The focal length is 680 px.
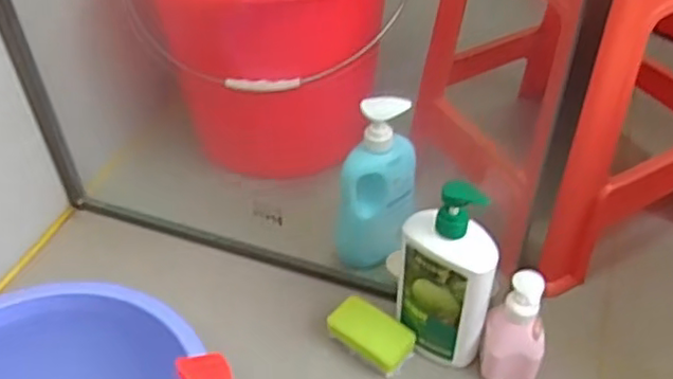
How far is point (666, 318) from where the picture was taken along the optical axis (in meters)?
0.896

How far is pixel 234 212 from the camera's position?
3.852 feet

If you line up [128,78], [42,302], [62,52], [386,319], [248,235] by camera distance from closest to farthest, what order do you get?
[42,302] → [386,319] → [62,52] → [128,78] → [248,235]

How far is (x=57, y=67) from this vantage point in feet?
3.098

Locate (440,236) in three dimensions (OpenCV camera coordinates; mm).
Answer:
(112, 51, 738)

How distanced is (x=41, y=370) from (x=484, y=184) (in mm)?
553

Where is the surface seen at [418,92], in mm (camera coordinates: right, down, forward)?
(122, -144, 1020)

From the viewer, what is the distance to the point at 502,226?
2.856ft

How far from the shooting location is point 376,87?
1.079m

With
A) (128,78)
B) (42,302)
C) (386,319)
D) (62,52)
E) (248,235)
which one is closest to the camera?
(42,302)

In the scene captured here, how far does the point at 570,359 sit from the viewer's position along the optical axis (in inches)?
33.55

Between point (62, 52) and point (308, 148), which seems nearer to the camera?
point (62, 52)

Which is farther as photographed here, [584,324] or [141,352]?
[584,324]

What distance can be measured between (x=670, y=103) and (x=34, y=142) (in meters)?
0.907

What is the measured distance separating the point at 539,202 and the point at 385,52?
0.412 meters

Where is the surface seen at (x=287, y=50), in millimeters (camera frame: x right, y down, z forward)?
(-73, -206, 1014)

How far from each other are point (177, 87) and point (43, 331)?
472mm

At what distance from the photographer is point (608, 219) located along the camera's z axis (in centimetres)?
89.0

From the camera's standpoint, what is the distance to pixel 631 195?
0.885 metres

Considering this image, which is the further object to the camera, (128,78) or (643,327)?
(128,78)

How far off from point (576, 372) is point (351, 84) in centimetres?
53.5

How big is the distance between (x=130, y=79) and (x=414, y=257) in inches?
21.45

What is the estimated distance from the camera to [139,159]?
1.112 meters
